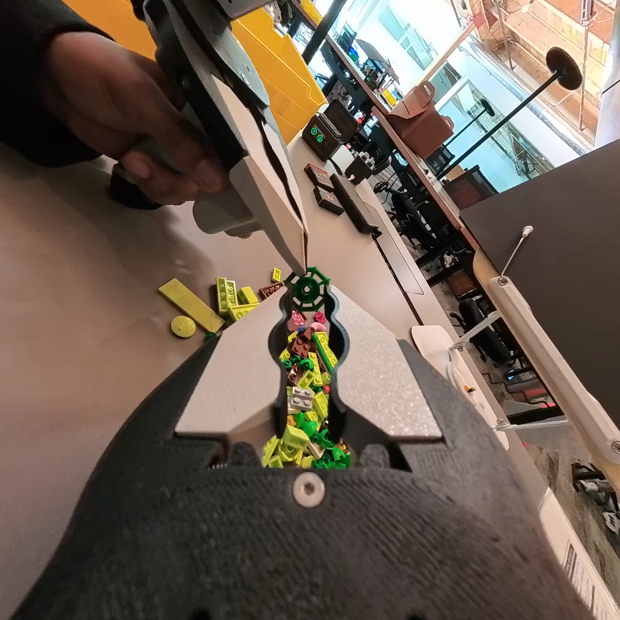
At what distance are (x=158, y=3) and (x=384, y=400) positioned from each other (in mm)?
181

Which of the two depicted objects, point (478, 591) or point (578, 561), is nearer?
point (478, 591)

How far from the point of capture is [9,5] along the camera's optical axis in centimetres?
12.4

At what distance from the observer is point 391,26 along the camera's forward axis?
482.6 cm

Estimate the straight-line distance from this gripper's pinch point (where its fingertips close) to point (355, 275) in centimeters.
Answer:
24.8

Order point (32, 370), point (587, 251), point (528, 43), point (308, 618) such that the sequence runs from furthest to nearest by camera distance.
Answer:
point (528, 43), point (587, 251), point (32, 370), point (308, 618)

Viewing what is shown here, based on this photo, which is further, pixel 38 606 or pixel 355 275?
pixel 355 275

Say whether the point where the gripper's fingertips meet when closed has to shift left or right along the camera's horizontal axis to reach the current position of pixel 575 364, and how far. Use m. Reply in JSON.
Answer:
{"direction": "right", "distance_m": 0.284}

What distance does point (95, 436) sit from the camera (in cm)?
12.3

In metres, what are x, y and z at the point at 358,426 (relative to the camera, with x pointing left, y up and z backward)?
(-0.013, -0.031, -0.069)

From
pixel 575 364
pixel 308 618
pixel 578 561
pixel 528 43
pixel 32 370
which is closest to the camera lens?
pixel 308 618

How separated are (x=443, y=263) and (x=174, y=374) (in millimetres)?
4241

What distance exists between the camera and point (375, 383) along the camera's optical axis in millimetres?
77

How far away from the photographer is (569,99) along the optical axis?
4431 mm

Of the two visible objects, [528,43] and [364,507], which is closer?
[364,507]

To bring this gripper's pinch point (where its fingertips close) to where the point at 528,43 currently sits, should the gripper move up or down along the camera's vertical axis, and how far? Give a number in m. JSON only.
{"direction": "up", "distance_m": 4.464}

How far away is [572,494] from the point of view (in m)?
2.757

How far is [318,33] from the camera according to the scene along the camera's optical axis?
1.199 metres

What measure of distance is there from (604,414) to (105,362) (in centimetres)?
41.2

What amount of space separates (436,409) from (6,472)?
0.161 metres

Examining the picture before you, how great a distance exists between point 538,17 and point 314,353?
7088 millimetres

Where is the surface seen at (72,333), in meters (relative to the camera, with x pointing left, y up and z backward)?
(0.125, -0.012, -0.138)

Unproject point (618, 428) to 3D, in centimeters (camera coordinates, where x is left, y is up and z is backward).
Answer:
(-29.5, -11.3, -24.9)

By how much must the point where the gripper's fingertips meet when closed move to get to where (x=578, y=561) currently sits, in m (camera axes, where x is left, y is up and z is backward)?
(-0.405, -0.393, -0.239)

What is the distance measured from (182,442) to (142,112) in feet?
0.542

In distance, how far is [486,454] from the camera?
60 millimetres

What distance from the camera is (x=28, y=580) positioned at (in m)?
0.094
